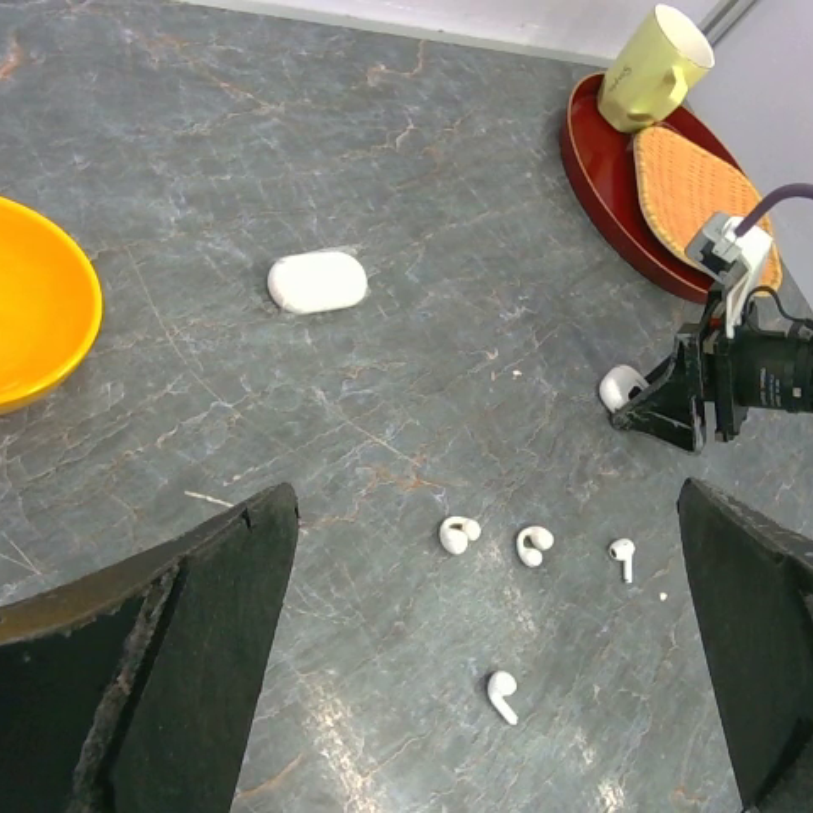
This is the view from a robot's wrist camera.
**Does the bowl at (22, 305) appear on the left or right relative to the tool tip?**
Pretty sure it's left.

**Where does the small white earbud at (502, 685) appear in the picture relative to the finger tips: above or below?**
In the picture, the small white earbud at (502, 685) is below the finger tips.

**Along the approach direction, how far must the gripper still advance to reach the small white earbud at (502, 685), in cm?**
About 4.5 cm.

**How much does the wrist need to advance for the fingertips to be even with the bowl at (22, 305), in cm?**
Estimated 16.7 cm.

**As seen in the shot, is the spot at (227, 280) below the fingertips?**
No.

